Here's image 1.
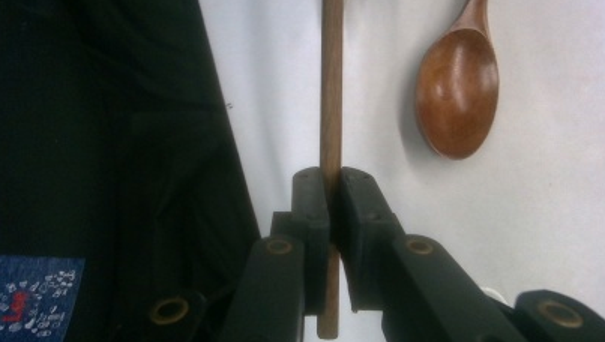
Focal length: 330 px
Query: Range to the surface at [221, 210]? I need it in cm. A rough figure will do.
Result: The surface at [221, 210] lies at roughly 20 centimeters from the camera.
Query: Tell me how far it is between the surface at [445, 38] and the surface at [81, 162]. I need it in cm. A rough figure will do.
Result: distance from the surface at [445, 38] to the surface at [81, 162] is roughly 20 centimeters
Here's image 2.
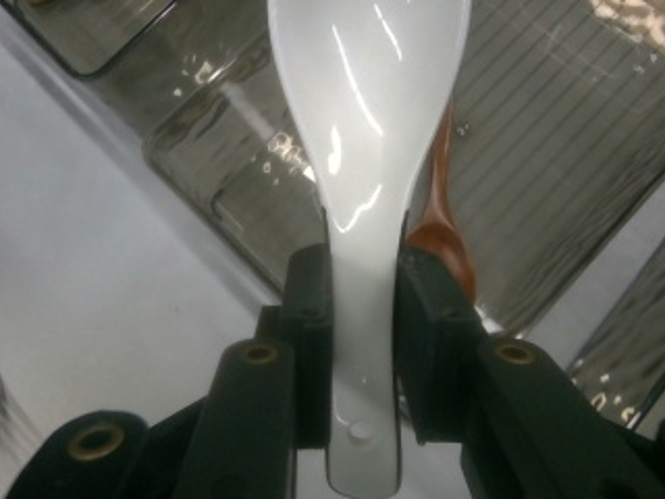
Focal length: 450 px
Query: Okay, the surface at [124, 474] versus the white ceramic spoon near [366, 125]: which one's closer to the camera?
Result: Of the surface at [124, 474] and the white ceramic spoon near [366, 125], the shallower in depth is the surface at [124, 474].
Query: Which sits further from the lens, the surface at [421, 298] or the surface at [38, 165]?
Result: Seen from the camera, of the surface at [38, 165] and the surface at [421, 298] the further one is the surface at [38, 165].
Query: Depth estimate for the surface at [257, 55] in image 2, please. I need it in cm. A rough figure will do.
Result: The distance between the lens and the surface at [257, 55] in image 2 is 26 centimeters.
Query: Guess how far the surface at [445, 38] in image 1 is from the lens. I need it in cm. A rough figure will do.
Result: In camera coordinates, the surface at [445, 38] in image 1 has a depth of 15 centimeters.
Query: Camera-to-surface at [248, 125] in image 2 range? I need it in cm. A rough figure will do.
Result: The surface at [248, 125] in image 2 has a depth from the camera of 25 centimeters.
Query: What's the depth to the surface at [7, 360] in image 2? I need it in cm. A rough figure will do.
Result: The surface at [7, 360] in image 2 is at a depth of 24 centimeters.
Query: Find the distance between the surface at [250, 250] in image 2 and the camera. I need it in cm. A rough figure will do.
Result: The z-distance from the camera to the surface at [250, 250] in image 2 is 24 centimeters.
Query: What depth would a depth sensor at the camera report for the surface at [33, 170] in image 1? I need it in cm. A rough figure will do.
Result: The camera is separated from the surface at [33, 170] in image 1 by 16 centimeters.
